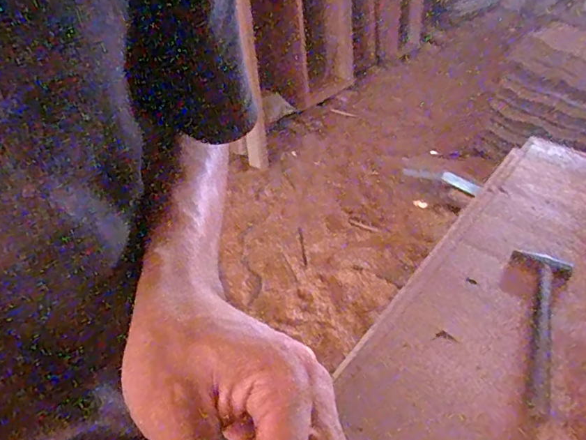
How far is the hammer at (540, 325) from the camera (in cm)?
66.5
